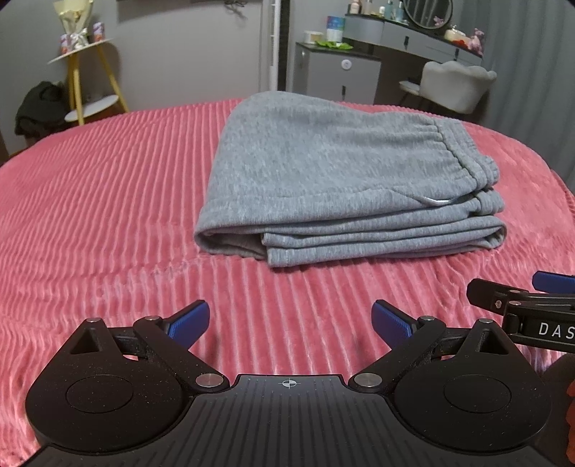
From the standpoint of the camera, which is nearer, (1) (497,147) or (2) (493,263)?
(2) (493,263)

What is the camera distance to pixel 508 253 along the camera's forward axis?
0.24 m

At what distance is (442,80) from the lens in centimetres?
102.2

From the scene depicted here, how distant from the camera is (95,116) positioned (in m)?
1.17

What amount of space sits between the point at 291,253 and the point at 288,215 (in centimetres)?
3.0

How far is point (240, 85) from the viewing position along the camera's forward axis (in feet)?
4.89

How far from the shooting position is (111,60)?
112.2 cm

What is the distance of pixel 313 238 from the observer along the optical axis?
208 mm

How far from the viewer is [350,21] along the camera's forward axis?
1.10m

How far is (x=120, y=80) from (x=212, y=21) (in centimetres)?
69.6

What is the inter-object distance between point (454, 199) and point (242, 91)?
1646 mm

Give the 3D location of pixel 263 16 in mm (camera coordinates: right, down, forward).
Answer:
(-151, -1317, 1182)

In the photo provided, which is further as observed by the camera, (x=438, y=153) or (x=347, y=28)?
(x=347, y=28)

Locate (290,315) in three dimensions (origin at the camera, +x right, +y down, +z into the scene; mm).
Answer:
(1, 55, 187)

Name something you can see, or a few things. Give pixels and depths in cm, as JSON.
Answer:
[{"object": "pink ribbed bedspread", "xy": [108, 216], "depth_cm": 24.7}]

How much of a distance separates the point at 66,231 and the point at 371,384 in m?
0.33

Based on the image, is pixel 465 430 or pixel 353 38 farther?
pixel 353 38

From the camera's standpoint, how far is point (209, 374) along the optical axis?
2.50 inches
